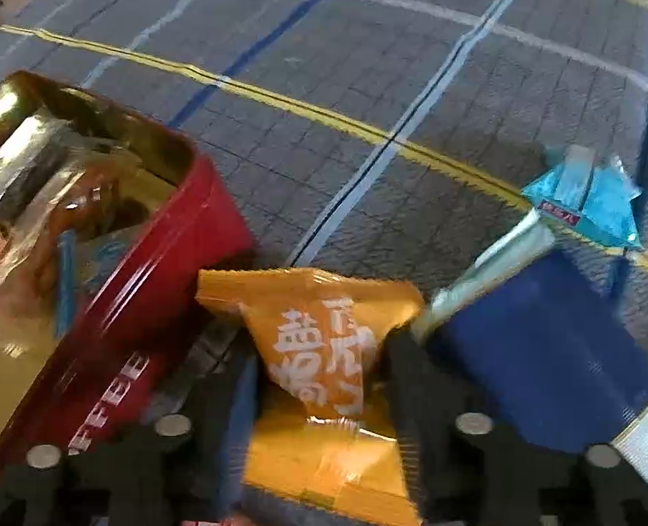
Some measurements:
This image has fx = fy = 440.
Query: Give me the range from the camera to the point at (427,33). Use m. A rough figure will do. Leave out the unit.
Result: 0.24
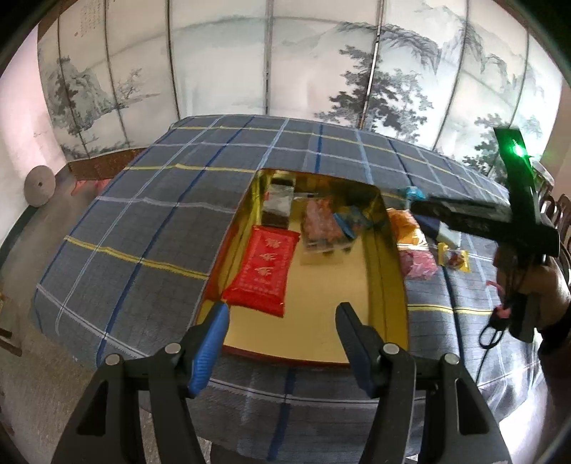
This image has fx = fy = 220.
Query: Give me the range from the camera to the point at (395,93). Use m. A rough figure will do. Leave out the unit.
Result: 0.77
